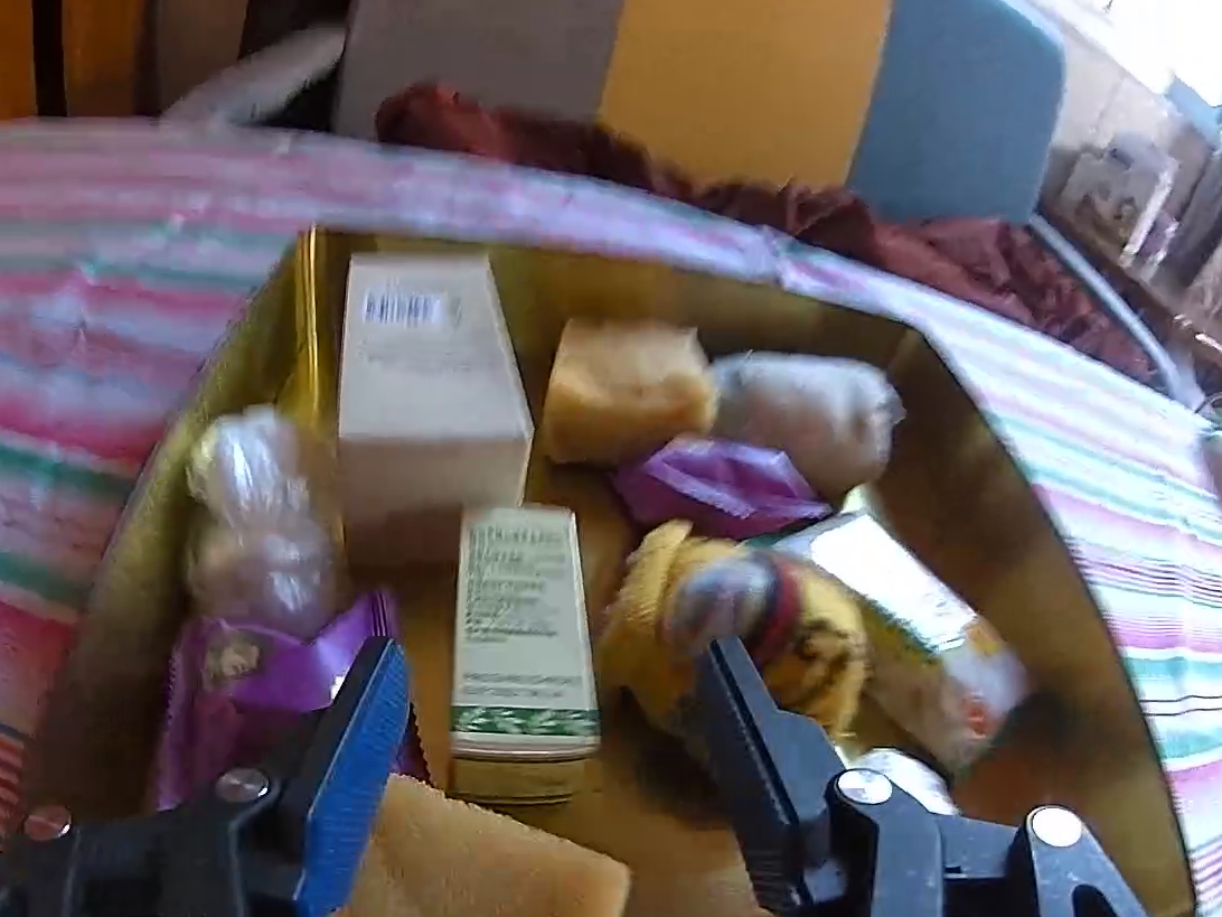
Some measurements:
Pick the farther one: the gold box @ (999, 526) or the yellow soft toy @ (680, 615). The gold box
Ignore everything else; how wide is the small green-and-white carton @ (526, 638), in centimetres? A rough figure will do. Roughly 3 centimetres
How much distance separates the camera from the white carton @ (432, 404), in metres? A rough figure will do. Roughly 0.18 metres
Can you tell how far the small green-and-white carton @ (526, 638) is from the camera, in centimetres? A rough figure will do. Roughly 15 centimetres
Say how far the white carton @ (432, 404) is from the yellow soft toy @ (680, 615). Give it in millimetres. Roughly 83 millimetres
